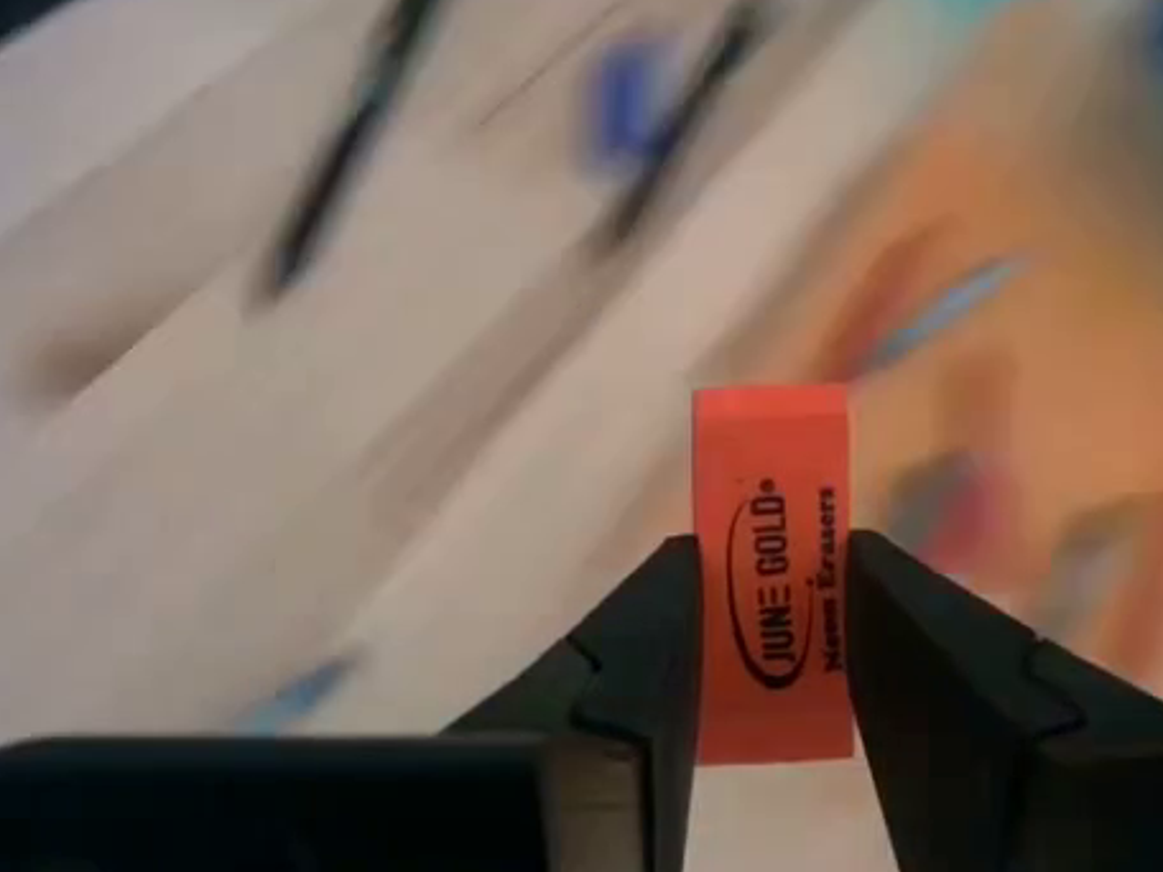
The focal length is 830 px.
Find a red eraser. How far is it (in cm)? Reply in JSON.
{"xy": [771, 513], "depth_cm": 10.2}
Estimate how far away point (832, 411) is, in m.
0.103
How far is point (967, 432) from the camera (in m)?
0.296
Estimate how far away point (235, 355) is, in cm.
23.4
